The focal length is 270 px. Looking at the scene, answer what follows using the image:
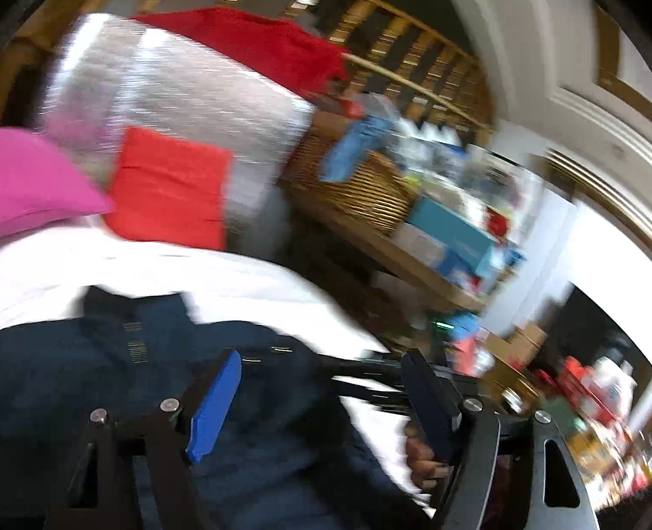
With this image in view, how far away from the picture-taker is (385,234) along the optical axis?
85.7cm

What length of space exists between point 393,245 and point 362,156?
271 mm

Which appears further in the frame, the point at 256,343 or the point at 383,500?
the point at 256,343

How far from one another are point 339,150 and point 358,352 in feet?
1.71

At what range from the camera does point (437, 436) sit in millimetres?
68

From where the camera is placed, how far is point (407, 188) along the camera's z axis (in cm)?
78.6

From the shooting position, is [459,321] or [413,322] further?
[459,321]

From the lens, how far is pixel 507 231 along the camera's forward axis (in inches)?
29.26

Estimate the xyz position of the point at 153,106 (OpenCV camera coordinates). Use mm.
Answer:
(-519, -499, 573)

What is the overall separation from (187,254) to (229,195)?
0.38m

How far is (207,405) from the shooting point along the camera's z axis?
7.2 centimetres

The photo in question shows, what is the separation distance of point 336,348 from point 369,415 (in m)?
0.19

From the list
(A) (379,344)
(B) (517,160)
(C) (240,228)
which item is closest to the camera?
(A) (379,344)

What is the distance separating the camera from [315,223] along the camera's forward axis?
117.9 centimetres

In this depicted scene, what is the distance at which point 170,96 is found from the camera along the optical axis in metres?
0.59

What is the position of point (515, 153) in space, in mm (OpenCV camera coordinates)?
(1863, -1129, 1932)

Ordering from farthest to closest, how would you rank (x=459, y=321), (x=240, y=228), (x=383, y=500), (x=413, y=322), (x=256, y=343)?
(x=459, y=321) > (x=240, y=228) > (x=413, y=322) > (x=256, y=343) > (x=383, y=500)

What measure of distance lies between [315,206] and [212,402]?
2.692ft

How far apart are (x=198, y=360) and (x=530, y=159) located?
9.519ft

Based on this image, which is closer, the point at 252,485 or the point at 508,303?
the point at 252,485

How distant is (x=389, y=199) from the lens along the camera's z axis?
79.0 centimetres

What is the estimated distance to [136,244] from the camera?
1.607ft

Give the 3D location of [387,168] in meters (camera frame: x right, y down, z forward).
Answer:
(0.182, -0.285, 0.732)
